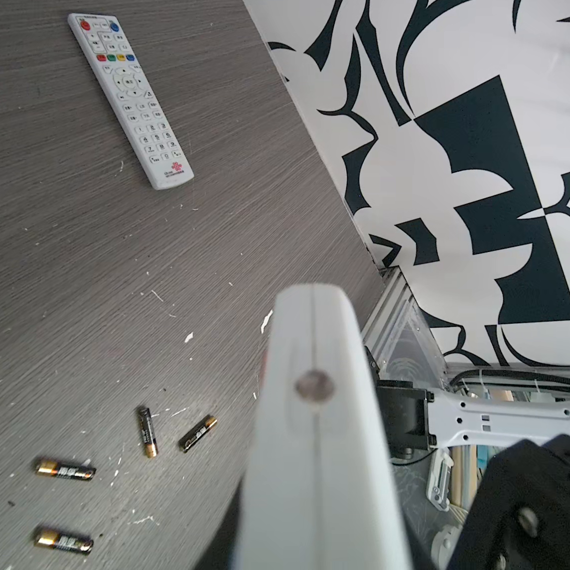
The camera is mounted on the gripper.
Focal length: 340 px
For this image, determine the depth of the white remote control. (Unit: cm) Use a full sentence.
The scene depth at the white remote control is 35.8 cm.
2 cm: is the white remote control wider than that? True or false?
true
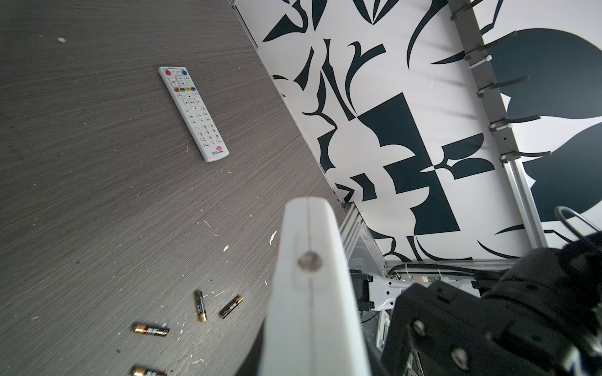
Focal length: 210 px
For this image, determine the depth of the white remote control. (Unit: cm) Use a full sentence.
The scene depth at the white remote control is 40.2 cm.
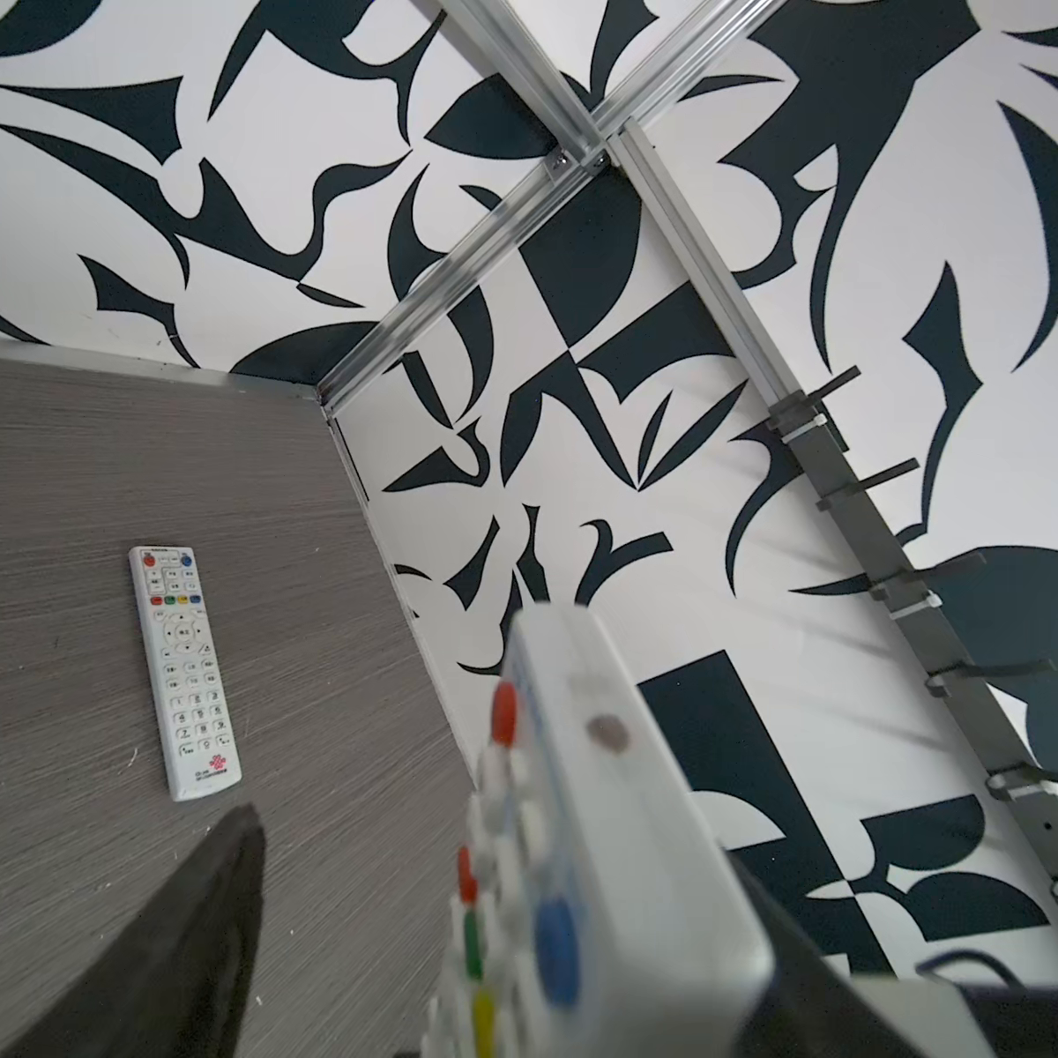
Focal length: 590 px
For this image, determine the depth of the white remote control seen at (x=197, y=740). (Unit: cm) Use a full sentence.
The scene depth at the white remote control seen at (x=197, y=740) is 42.8 cm.
